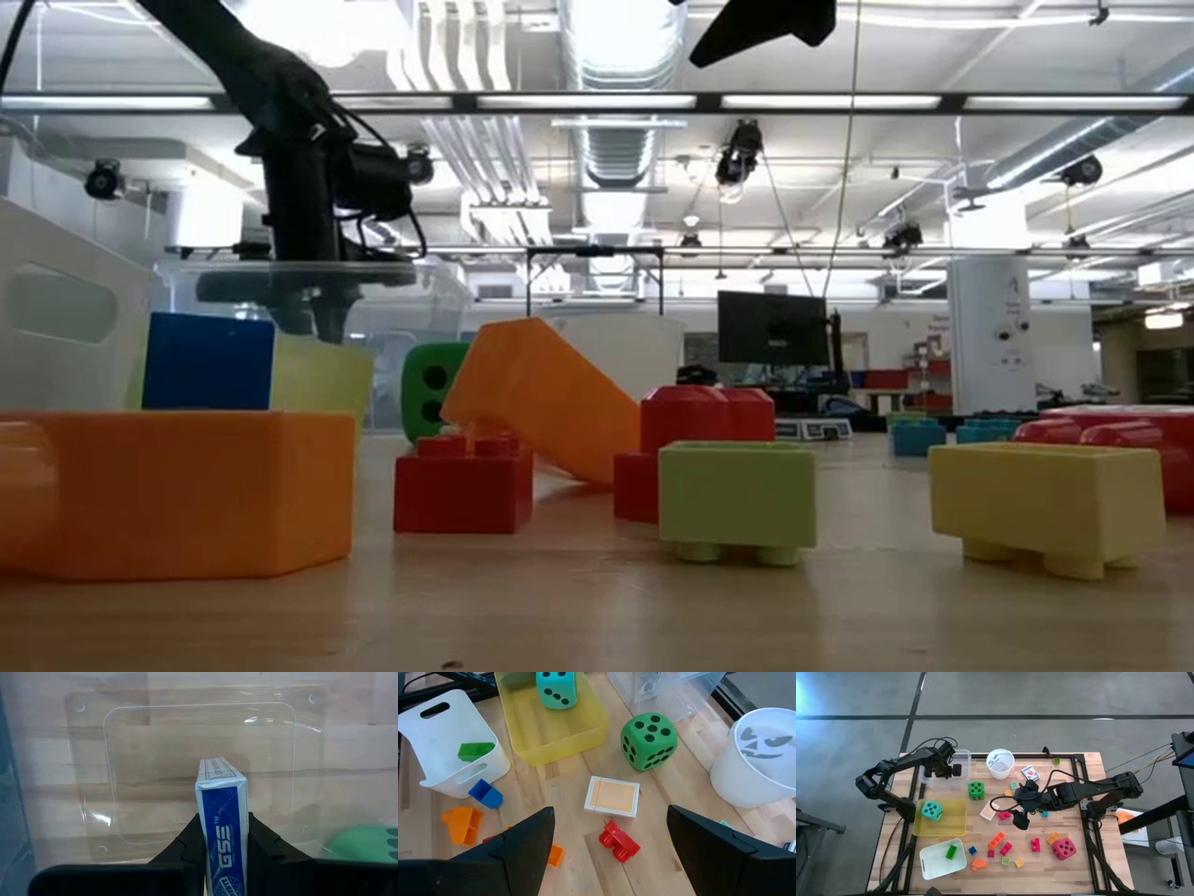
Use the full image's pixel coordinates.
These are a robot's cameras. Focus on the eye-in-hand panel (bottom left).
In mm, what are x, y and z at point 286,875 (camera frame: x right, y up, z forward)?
(21, -22, 49)

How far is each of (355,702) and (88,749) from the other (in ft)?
0.700

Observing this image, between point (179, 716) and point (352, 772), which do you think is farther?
point (352, 772)

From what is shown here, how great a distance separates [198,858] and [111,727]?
0.127 meters

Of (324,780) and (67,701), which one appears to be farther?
(324,780)

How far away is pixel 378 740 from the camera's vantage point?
17.0 centimetres

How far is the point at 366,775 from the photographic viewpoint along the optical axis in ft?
0.576

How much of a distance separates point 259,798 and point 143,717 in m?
0.113

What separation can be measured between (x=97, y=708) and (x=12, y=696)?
56mm

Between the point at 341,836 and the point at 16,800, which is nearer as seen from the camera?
the point at 16,800

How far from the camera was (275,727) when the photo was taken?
0.522 feet

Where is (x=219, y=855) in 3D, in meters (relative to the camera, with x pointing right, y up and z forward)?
(0.007, -0.026, 0.076)

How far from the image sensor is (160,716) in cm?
15.0

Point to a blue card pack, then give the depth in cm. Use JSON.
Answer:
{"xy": [222, 806], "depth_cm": 7.3}

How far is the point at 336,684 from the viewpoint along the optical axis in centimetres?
15.7

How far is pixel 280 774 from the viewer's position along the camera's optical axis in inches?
6.61

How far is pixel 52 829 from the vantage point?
6.34 inches

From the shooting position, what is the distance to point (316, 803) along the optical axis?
0.579 feet
